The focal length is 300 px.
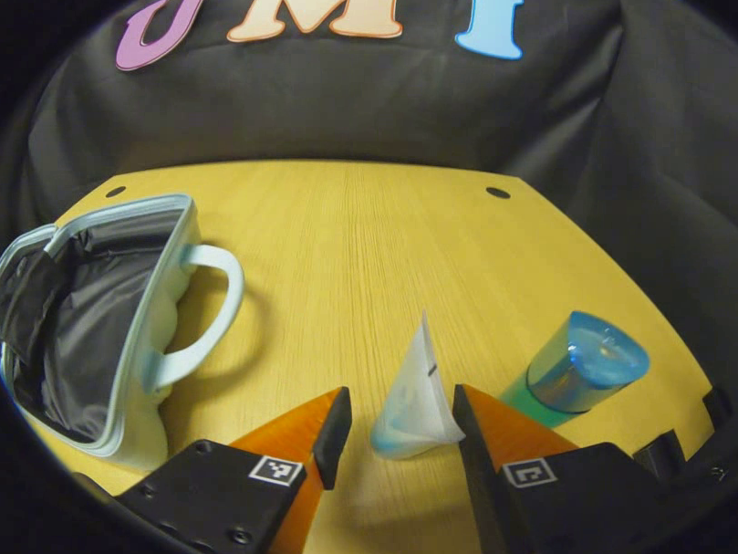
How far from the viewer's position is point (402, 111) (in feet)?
1.712

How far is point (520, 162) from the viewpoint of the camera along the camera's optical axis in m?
0.620

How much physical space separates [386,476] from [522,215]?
50.2 cm

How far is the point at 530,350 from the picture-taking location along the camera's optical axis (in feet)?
0.781

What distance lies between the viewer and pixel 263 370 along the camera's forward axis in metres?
0.213

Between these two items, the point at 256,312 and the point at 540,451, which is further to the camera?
the point at 256,312

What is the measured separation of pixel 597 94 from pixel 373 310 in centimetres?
83.9

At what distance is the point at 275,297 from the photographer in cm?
27.7

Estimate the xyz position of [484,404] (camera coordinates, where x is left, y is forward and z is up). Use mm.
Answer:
(-52, 117, -69)

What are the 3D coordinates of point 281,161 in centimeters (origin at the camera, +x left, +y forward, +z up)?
(20.5, 59.2, 29.2)

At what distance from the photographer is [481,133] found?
56.1cm

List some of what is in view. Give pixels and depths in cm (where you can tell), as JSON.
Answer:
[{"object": "white tube", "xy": [415, 393]}, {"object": "wooden table", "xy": [371, 238], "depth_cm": 37.1}, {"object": "blue cap", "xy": [583, 364]}, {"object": "small pale-blue suitcase", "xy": [125, 366]}, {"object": "looped handle", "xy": [212, 302], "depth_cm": 25.7}]

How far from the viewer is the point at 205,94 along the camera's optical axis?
430 millimetres

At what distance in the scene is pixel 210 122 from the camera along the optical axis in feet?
1.593

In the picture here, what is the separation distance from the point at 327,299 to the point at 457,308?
0.129m

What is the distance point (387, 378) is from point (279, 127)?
1.908ft

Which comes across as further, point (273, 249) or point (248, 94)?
point (248, 94)

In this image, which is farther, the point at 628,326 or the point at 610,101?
the point at 610,101
